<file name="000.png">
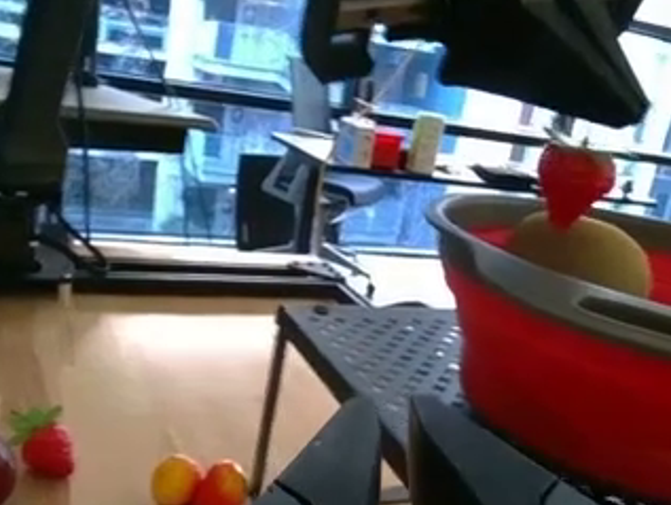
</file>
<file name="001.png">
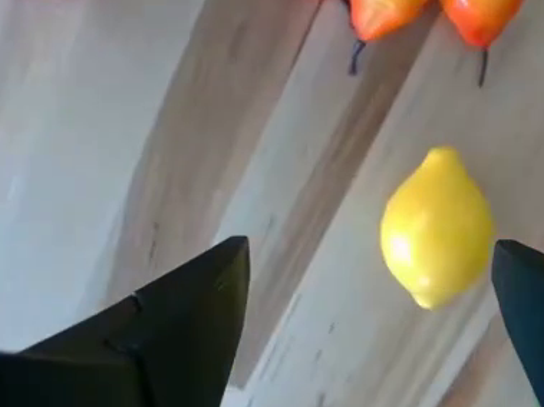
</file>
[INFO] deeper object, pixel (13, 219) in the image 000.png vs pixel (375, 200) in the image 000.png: Pixel (375, 200) in the image 000.png
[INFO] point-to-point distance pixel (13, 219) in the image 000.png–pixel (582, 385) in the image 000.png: 63 centimeters
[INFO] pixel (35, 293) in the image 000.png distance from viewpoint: 71 centimeters
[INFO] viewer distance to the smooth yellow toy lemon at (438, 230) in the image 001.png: 16 centimeters
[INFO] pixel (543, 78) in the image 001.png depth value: 18 centimeters
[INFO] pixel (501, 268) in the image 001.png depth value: 10 centimeters
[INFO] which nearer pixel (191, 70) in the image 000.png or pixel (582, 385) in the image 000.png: Pixel (582, 385) in the image 000.png
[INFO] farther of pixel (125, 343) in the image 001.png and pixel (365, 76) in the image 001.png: Pixel (365, 76) in the image 001.png
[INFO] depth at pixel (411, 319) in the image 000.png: 39 centimeters
